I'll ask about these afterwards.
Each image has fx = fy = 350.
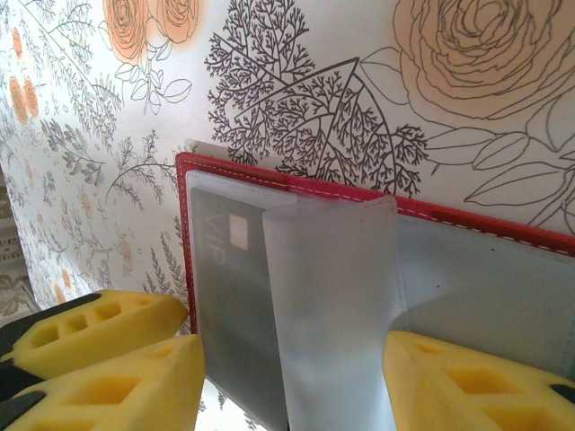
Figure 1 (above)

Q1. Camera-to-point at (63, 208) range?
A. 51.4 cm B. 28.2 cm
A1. B

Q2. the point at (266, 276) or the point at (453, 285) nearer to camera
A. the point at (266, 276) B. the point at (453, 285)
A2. B

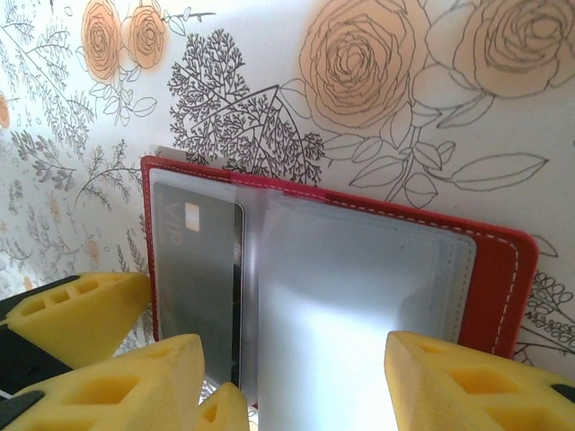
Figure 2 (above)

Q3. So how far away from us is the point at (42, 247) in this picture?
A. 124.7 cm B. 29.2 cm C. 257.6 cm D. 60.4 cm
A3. B

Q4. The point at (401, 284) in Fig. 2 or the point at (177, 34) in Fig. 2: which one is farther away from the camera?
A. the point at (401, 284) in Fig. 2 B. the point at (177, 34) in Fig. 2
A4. B

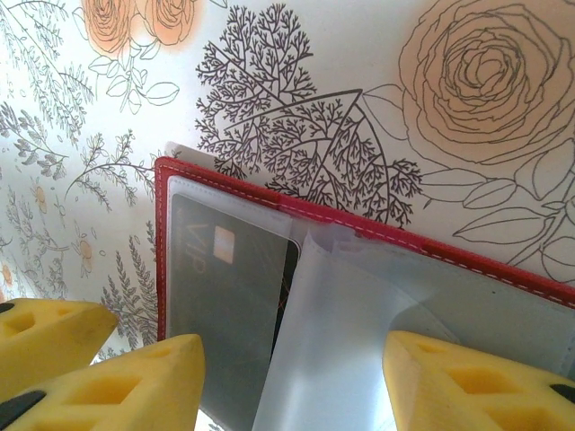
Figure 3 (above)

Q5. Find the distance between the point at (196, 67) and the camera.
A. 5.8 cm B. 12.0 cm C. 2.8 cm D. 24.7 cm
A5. B

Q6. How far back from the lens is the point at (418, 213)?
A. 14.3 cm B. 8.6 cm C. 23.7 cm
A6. B

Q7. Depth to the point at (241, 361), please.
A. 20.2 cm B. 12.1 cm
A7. B

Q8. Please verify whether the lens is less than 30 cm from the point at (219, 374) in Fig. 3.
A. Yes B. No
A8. A

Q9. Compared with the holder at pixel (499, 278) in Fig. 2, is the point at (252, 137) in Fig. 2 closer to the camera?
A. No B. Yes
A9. A

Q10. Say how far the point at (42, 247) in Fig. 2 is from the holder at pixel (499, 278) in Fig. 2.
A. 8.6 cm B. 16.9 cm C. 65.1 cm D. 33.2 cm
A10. D

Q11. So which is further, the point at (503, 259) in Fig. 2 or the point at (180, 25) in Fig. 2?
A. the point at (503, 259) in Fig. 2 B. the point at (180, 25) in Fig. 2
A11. B

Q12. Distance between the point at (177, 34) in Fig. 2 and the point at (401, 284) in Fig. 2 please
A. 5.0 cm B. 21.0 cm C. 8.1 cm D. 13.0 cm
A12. D

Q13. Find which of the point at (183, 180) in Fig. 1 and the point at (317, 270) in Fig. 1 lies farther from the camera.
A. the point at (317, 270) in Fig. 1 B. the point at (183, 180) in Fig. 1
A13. B

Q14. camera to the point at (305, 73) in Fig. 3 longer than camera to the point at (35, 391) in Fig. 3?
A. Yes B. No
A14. A

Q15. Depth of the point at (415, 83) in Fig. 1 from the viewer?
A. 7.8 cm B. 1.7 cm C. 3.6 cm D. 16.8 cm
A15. A

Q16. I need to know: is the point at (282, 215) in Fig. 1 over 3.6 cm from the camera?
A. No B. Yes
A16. B

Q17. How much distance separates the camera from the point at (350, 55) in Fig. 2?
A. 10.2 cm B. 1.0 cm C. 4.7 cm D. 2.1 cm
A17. A

